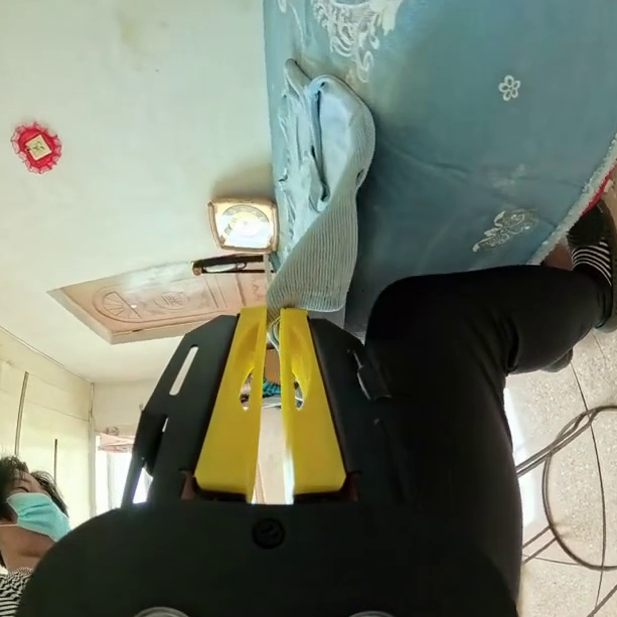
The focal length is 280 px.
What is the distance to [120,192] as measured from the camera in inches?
47.43

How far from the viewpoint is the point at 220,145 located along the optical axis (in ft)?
3.803

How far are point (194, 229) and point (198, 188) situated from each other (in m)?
0.311

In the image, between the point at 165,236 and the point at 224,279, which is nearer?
the point at 165,236

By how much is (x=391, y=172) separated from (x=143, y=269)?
1960 mm

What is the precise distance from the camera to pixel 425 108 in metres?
0.204

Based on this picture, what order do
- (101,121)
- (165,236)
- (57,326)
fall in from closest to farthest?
(101,121) < (165,236) < (57,326)

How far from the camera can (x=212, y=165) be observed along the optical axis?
4.078 feet

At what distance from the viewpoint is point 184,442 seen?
2.45 inches

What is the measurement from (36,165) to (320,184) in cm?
147.5

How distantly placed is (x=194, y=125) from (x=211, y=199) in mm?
445

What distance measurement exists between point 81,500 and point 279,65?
4788 mm

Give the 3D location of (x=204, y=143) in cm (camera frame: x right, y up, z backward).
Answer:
(-45.8, 77.3, -112.6)

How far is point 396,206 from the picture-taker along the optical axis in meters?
0.312

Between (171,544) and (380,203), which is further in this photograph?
(380,203)

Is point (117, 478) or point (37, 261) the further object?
point (117, 478)

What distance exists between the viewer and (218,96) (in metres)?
0.952

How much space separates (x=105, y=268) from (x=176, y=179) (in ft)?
3.060

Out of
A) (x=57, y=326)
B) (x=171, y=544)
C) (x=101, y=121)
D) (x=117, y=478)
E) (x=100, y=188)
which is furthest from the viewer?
(x=117, y=478)

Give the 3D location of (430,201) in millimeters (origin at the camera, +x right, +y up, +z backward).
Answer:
(136, 116, -287)

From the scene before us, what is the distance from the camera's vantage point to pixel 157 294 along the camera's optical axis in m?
2.169

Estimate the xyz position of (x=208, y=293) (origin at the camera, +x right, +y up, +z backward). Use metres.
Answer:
(-0.856, 0.134, -2.334)

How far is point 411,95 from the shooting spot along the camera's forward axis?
0.672 feet
